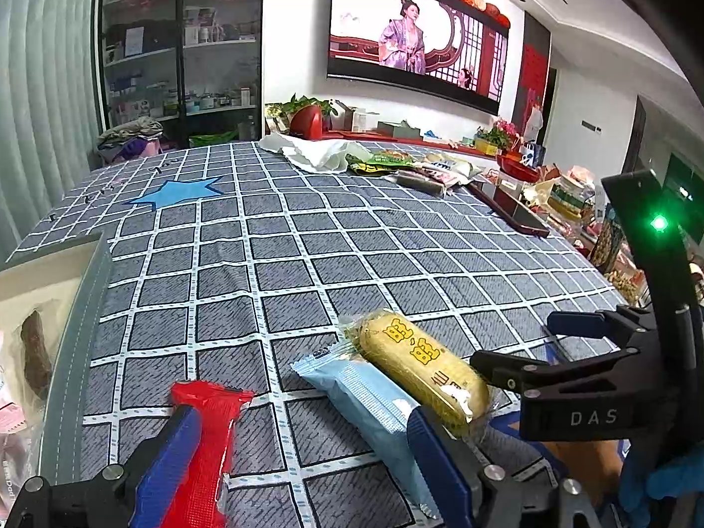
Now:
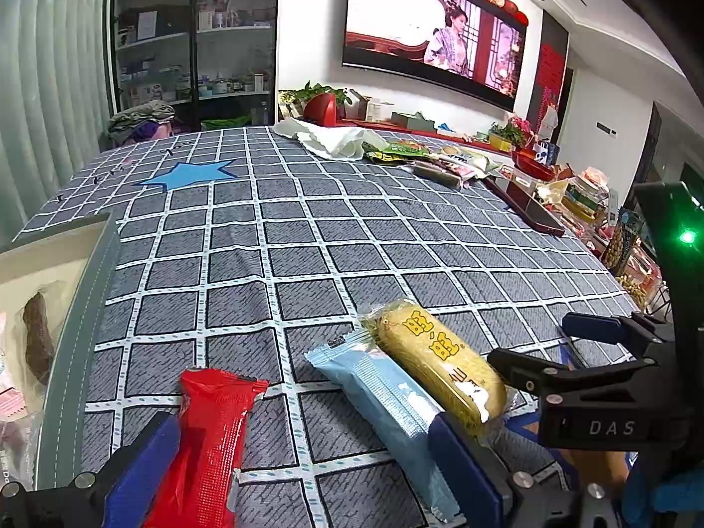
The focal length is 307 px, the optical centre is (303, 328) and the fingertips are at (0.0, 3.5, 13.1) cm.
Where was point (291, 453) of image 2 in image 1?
[279, 458]
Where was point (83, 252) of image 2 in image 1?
[76, 270]
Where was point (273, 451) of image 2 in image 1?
[262, 457]
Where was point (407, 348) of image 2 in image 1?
[388, 354]
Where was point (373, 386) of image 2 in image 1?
[356, 391]
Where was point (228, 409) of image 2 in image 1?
[217, 418]
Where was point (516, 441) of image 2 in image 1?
[501, 440]
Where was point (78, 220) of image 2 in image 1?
[71, 239]
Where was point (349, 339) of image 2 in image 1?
[334, 349]
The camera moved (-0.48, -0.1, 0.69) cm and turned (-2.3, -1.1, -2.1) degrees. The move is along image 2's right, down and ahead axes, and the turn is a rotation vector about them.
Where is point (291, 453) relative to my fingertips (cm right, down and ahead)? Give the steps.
Same point in image 1: (279, 458)
Lens distortion: too large to triangulate
Depth ~ 11.7 cm
Right of the camera ~ -0.5 cm
Down from the camera ~ 5.0 cm
Offset = (right, down, depth) - fingertips = (-0.5, 5.0, 11.7) - (0.0, 3.5, 13.1) = (-0.5, 1.5, -1.4) cm
Is that point where the fingertips would close? maybe
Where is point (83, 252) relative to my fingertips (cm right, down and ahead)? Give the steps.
Same point in image 1: (76, 270)
Lens distortion: too large to triangulate
Depth ~ 19.3 cm
Right of the camera ~ -17.6 cm
Down from the camera ~ -6.1 cm
Offset = (right, down, depth) - fingertips = (-17.6, -6.1, 19.3) - (0.0, 3.5, 13.1) = (-17.6, -9.6, 6.2) cm
Is that point where the fingertips would close? no
